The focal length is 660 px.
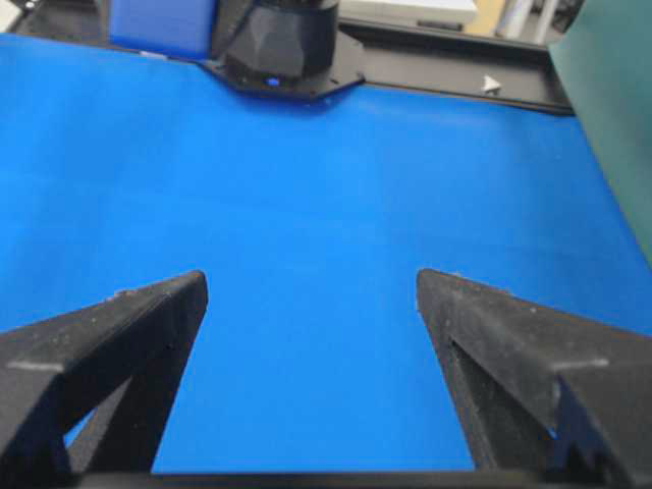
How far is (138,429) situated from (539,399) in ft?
0.23

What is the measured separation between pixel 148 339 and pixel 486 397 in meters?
0.06

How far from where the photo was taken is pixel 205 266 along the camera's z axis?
1.703ft

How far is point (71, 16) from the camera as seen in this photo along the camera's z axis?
0.77 m

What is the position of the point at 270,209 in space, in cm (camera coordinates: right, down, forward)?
(-4.6, -3.8, 58.2)

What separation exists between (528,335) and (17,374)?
2.85 inches

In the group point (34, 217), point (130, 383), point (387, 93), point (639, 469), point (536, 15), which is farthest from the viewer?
point (536, 15)

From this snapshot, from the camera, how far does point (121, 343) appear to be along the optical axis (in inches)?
4.16

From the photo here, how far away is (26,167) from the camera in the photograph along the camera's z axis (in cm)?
56.1

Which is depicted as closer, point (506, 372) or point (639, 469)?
point (639, 469)

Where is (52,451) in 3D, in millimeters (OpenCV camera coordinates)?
(-35, 26, 85)

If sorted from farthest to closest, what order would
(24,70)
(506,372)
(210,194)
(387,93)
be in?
(387,93) → (24,70) → (210,194) → (506,372)

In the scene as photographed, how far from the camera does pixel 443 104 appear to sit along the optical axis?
2.436 feet

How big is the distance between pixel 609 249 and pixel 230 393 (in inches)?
14.85

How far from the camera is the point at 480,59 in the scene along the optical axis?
834 millimetres

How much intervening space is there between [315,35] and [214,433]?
446 mm

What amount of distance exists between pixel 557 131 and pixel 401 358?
0.39m

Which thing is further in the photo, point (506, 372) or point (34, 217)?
point (34, 217)

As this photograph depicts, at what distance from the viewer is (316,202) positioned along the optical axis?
1.962 feet

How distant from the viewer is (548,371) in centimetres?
8.8

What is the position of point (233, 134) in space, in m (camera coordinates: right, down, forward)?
(-0.087, -0.116, 0.651)

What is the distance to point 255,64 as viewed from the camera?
70.3 cm
